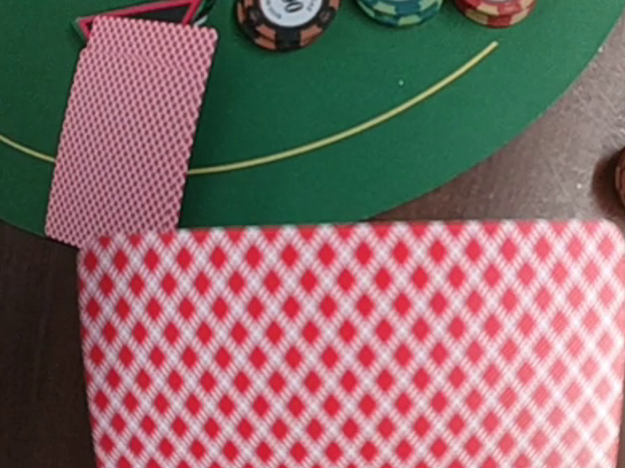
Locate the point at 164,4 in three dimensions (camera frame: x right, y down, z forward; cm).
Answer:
(-6.6, -10.1, 21.8)

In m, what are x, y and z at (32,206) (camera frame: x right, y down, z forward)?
(-0.135, -0.014, 0.238)

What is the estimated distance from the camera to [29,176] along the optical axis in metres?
0.237

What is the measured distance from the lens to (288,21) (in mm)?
213

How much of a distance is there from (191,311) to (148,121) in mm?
179

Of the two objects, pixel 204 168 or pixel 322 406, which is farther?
pixel 204 168

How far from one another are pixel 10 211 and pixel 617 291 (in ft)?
0.857

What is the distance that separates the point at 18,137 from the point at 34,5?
6.8 centimetres

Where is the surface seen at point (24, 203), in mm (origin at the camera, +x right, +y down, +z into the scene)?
(-140, -16, 238)

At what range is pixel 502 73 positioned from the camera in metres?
0.216

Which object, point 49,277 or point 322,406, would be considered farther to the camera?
point 49,277

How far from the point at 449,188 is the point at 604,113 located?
8.2cm

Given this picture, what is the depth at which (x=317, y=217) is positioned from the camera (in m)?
0.226

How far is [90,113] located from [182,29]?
5.5cm

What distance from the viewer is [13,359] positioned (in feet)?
0.804

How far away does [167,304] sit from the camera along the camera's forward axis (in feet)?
0.190

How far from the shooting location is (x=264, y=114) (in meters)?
0.226

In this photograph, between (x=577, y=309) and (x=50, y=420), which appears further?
(x=50, y=420)

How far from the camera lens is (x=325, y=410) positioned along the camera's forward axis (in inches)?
2.23

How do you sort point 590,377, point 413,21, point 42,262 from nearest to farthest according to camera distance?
point 590,377, point 413,21, point 42,262

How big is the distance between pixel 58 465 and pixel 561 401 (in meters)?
0.271

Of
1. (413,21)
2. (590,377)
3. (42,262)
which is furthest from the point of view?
(42,262)

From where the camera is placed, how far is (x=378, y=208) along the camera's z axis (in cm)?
22.4
